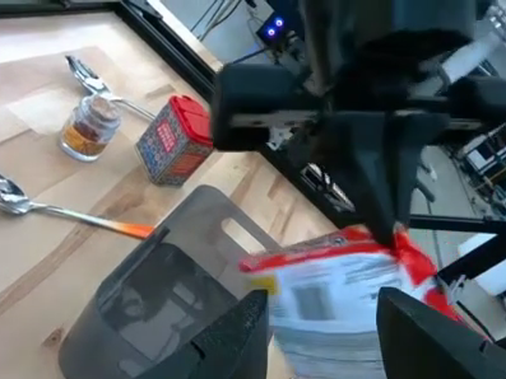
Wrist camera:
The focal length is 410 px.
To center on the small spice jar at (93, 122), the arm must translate left.
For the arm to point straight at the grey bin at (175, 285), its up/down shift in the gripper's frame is 12.9 centimeters down.
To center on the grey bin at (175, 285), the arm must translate left.
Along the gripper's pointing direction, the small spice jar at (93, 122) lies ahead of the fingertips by 29.9 centimeters.
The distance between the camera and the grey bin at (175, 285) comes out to 39.9 centimeters.
